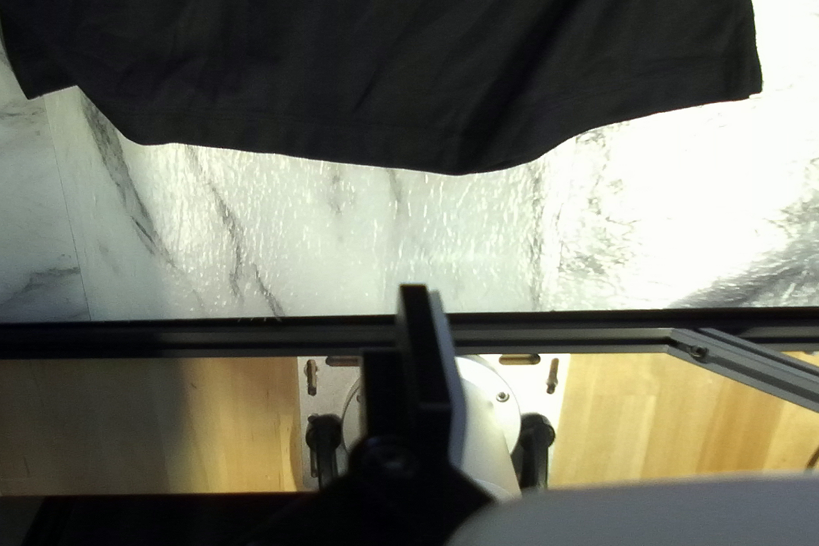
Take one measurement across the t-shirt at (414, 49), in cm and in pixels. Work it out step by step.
Real span ≈ 40.2 cm
Endpoints: (5, 49), (756, 49)
Span in the image = 756 - 5 = 751 px
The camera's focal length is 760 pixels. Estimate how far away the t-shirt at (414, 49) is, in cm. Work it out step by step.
Depth = focal length * real span / span in the image = 760 * 40.2 / 751 = 40.7 cm
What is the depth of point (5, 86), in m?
0.430
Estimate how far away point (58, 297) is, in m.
0.499
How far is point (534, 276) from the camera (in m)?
0.489
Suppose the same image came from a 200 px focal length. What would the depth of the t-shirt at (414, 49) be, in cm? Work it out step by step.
Depth = focal length * real span / span in the image = 200 * 40.2 / 751 = 10.7 cm
